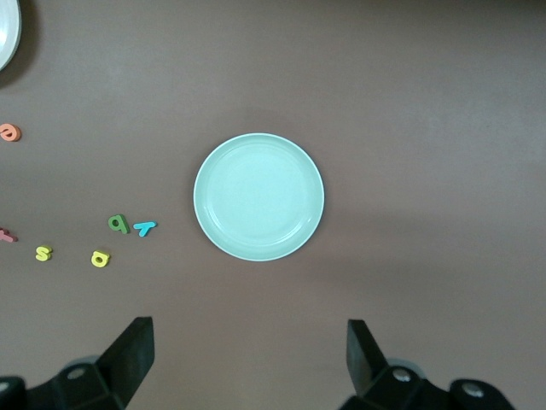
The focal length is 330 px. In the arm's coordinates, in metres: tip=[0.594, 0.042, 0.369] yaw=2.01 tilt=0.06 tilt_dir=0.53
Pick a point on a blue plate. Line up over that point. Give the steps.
Blue plate: at (258, 190)
Spot straight below the gripper: (264, 203)
Offset right in the image: about -0.009 m
Offset up in the image: about 0.022 m
Image right, in the arm's axes = (cos(yaw), sin(yaw)) = (cos(2.01), sin(2.01)) = (-0.425, 0.905)
Image up, in the arm's axes = (-sin(yaw), cos(yaw)) = (-0.905, -0.425)
Move = offset right * image right + offset up * image up = -0.009 * (-0.425, 0.905) + 0.022 * (-0.905, -0.425) = (-0.016, -0.017) m
Target = tip + move = (0.594, 0.042) + (-0.016, -0.017) = (0.578, 0.025) m
Length of the move = sqrt((-0.016)^2 + (-0.017)^2) = 0.023 m
Already lined up (within 0.02 m)? 0.023 >= 0.02, so no
